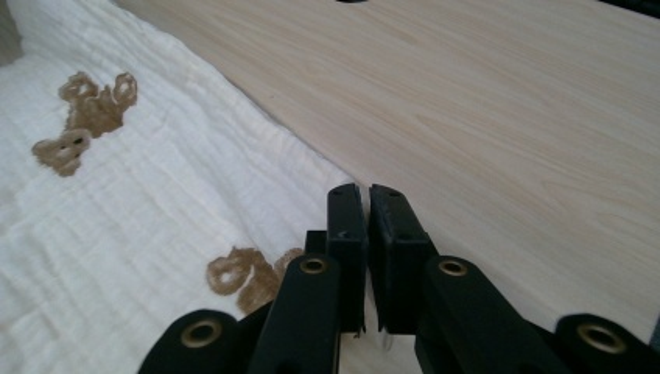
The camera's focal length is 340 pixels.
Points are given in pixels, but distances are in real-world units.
The distance from pixel <95, 346> to pixel <361, 349> is 0.107 meters.
Measured from the camera, pixel <361, 349> is 0.118 meters away.
The Euclidean distance from pixel <206, 299> to pixel <573, 173> measures 0.184 meters.
Seen from the camera, pixel <206, 299> lies at a depth of 0.139 meters.
The picture puts pixel <573, 173> at a depth of 0.169 meters.
